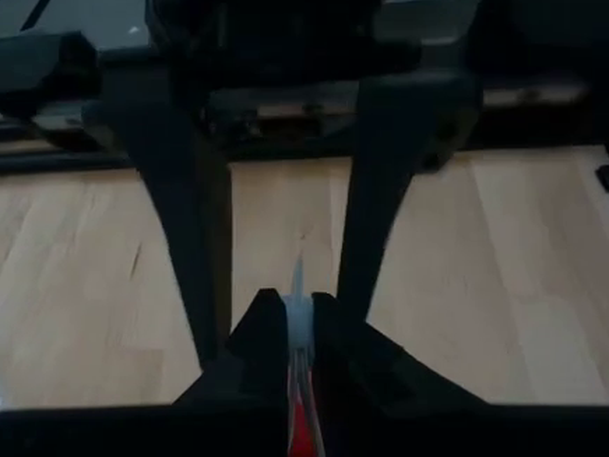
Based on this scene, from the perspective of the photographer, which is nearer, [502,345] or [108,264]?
[502,345]

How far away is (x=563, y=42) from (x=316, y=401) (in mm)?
105

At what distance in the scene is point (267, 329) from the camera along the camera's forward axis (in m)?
0.083

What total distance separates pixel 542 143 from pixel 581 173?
0.042 m

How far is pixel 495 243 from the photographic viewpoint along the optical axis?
0.378 metres

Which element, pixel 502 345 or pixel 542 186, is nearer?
pixel 502 345

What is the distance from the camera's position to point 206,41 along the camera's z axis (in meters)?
0.137

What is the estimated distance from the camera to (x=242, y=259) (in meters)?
0.383

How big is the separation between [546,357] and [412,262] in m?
0.112

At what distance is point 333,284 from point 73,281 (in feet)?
0.740

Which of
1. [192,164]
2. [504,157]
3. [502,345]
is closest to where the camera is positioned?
[192,164]

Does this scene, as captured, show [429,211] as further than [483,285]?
Yes

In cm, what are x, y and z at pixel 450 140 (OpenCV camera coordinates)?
(4.1, -2.5, 13.2)

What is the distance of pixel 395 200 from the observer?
130 mm

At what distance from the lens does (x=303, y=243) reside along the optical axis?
38.8 cm

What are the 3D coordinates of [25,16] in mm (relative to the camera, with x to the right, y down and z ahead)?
(-1436, -1098, 2206)

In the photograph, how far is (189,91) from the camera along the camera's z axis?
13.8cm

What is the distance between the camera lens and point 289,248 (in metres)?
0.387

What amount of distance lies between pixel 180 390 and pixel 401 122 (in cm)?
27.0

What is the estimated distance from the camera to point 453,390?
6.5cm

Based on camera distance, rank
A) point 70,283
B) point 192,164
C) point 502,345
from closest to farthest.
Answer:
point 192,164 < point 502,345 < point 70,283

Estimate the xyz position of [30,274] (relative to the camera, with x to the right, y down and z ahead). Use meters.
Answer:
(-0.248, 0.042, 0.385)

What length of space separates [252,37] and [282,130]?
3.2cm
